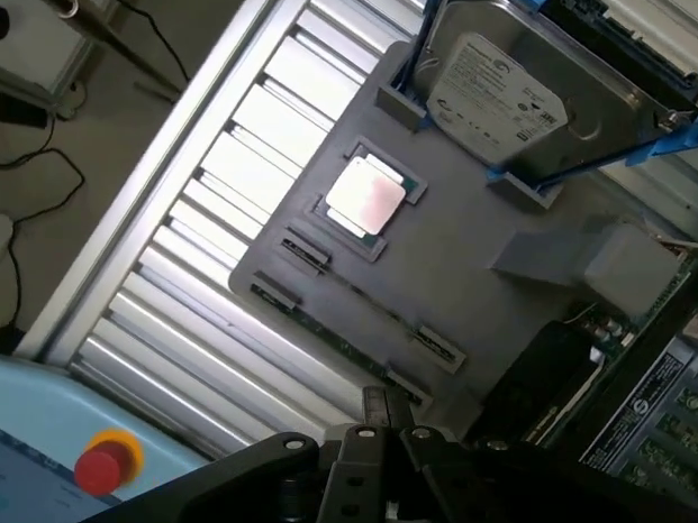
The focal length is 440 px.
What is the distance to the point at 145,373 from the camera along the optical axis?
319mm

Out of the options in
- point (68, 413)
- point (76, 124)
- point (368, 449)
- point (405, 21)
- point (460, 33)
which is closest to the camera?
point (368, 449)

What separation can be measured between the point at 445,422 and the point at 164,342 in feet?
0.68

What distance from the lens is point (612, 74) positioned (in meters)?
0.15

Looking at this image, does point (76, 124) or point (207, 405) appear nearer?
point (207, 405)

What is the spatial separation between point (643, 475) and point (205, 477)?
1.021 ft

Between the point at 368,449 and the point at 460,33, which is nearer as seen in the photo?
the point at 368,449

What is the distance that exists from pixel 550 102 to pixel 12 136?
137.9cm

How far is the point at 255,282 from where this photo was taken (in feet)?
0.93

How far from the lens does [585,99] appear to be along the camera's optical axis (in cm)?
17.2

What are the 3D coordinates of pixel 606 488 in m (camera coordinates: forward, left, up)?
(0.083, -0.049, -0.043)

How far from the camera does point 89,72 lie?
3.703 feet

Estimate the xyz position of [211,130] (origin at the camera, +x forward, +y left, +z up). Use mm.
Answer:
(308, 95, 91)

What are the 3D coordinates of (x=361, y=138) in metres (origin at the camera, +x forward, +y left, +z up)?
(0.290, -0.008, 0.080)

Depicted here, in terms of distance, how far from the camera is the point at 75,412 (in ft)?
0.91

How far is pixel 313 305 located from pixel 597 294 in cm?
18.2

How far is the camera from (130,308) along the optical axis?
1.035ft

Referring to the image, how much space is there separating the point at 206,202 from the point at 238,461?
0.812ft

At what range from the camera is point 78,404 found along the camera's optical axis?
0.28m

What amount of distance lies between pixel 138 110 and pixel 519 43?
1179 millimetres

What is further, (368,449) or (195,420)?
(195,420)

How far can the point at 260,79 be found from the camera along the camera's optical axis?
0.31 meters

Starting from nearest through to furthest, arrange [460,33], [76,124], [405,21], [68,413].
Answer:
[460,33]
[68,413]
[405,21]
[76,124]
